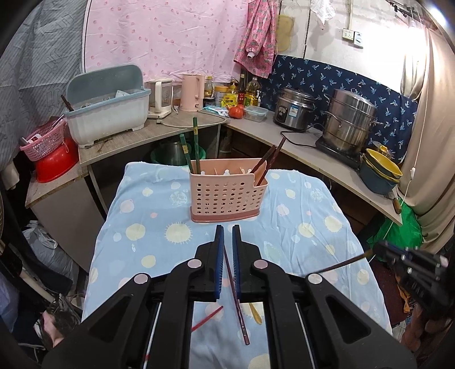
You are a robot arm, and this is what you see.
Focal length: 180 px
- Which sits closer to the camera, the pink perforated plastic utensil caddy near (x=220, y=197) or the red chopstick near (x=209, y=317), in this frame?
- the red chopstick
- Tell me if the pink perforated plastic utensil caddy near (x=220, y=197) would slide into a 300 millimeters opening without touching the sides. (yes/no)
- yes
